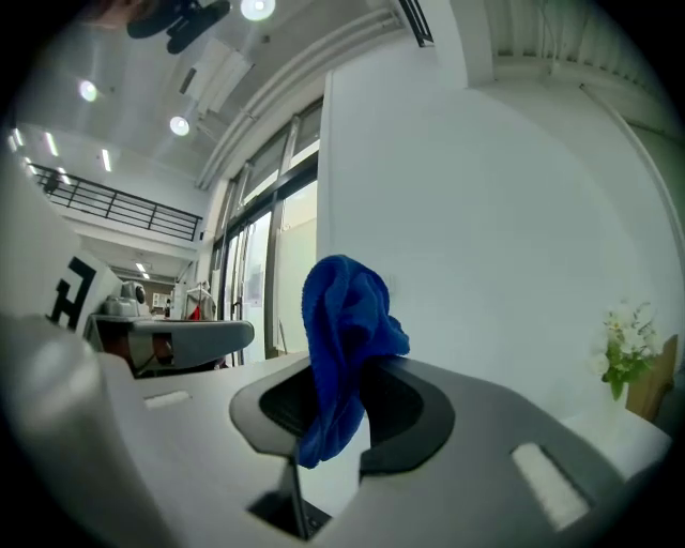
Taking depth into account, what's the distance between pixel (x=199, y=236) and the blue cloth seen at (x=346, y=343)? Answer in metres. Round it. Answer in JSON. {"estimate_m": 4.9}
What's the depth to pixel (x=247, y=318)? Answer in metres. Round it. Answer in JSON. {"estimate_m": 1.8}
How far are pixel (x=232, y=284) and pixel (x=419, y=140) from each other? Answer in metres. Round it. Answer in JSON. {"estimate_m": 2.7}
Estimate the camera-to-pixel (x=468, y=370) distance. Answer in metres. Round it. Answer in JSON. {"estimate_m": 0.4}
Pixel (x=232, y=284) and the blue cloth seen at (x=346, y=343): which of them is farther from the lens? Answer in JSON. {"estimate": "pixel (x=232, y=284)"}
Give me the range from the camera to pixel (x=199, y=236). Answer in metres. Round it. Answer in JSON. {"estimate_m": 3.2}
